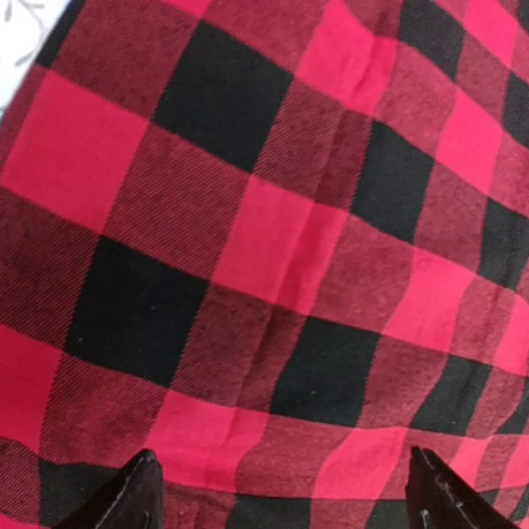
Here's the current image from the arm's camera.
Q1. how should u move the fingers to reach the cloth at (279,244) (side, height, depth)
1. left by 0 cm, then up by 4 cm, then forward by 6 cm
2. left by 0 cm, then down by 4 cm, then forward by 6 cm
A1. 1

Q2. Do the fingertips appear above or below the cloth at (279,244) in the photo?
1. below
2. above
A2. 1

